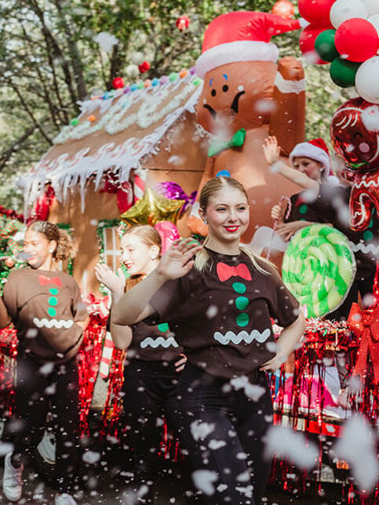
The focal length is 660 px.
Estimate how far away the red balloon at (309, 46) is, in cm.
379.1
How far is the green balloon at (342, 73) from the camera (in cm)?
352.3
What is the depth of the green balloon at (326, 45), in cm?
358.4
